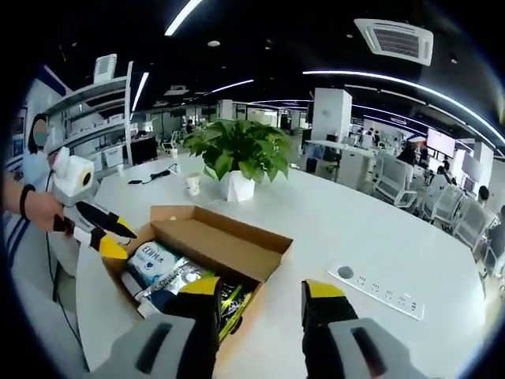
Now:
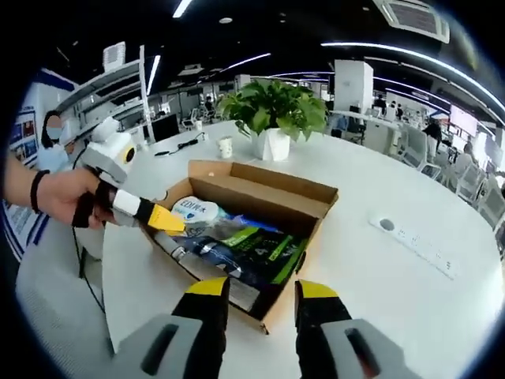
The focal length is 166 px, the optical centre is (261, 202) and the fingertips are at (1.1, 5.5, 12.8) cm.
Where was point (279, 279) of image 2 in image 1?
[221, 336]
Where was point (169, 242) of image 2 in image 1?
[133, 283]
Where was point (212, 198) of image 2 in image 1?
[172, 245]
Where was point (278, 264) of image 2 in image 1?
[224, 319]
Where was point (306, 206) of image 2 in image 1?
[256, 261]
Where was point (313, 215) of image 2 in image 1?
[256, 279]
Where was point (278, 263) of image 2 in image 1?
[224, 319]
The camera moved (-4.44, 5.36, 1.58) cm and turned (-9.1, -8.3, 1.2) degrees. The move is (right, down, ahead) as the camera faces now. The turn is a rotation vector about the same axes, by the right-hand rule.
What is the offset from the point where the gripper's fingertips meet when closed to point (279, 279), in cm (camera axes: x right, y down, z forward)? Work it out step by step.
Match in image 1: (221, 336)
Lens distortion: too large to triangulate
Depth ≈ 14.9 cm
Right of the camera ≈ 1.8 cm
Down from the camera ≈ 7.4 cm
Offset = (right, down, depth) - fingertips = (1.8, 7.4, 14.9) - (1.1, 5.5, 12.8) = (0.7, 1.9, 2.1) cm
Between the fingers? no
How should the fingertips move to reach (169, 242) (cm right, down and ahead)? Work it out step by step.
Match in image 1: (133, 283)
Lens distortion: too large to triangulate
Depth ≈ 26.5 cm
Right of the camera ≈ -16.8 cm
Down from the camera ≈ 7.2 cm
Offset = (right, down, depth) - fingertips = (-16.8, 7.2, 26.5) - (1.1, 5.5, 12.8) = (-17.9, 1.7, 13.7) cm
Between the fingers? no
